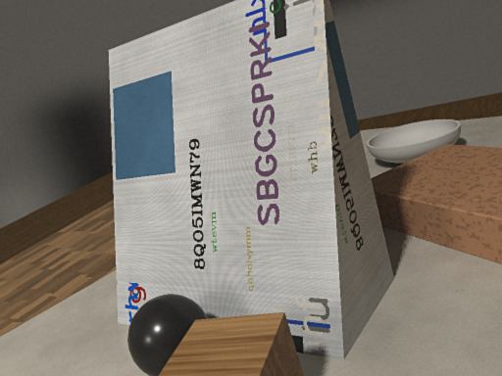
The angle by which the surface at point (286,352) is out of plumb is 0 deg.
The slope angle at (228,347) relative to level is 0 deg.
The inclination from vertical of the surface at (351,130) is 0 deg.
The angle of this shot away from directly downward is 75 deg.
